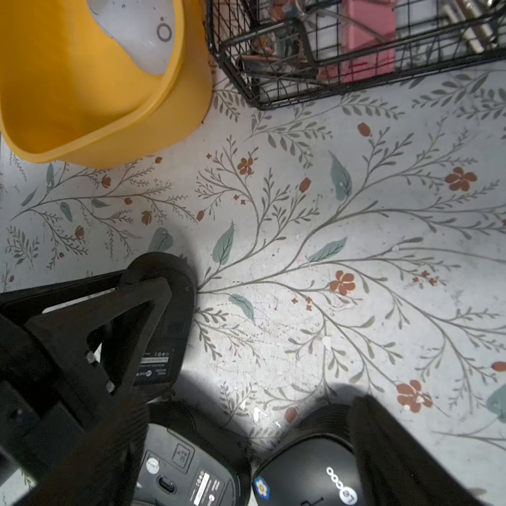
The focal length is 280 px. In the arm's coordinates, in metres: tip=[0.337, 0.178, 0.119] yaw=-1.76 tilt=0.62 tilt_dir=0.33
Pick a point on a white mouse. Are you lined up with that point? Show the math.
White mouse: pixel (138, 22)
Where the gripper would land, going straight down: (306, 336)
Error right in the picture ≈ -0.113 m
Error up in the picture ≈ 0.211 m
Picture right, in the arm's axes = (cos(yaw), sin(yaw)) = (cos(-1.76), sin(-1.76)) = (-0.188, -0.982)
Picture up, in the arm's axes = (-sin(yaw), cos(yaw)) = (0.982, -0.188)
Move = error right × picture right + error up × picture up = -0.113 × (-0.188, -0.982) + 0.211 × (0.982, -0.188) = (0.228, 0.071) m
New position = tip + move = (0.337, 0.178) + (0.228, 0.071) = (0.565, 0.249) m
Distance to move = √(0.228² + 0.071²) = 0.239 m
Lined up (within 0.02 m)? 0.239 ≥ 0.02, so no
